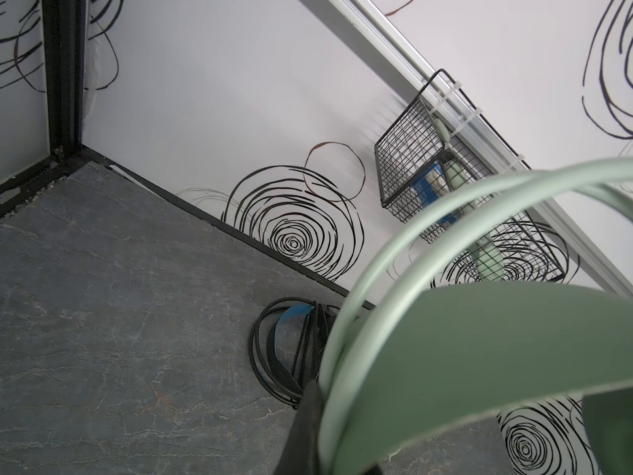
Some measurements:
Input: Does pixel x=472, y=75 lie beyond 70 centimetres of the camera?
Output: no
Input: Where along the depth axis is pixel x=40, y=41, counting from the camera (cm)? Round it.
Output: I'd estimate 37 centimetres.
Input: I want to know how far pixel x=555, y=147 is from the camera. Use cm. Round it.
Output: It's roughly 41 centimetres from the lens.
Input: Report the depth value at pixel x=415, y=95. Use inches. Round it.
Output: Approximately 15 inches.
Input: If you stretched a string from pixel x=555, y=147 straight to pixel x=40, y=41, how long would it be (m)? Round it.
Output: I get 0.76 metres.
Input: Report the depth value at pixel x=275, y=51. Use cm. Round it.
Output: 39 centimetres.
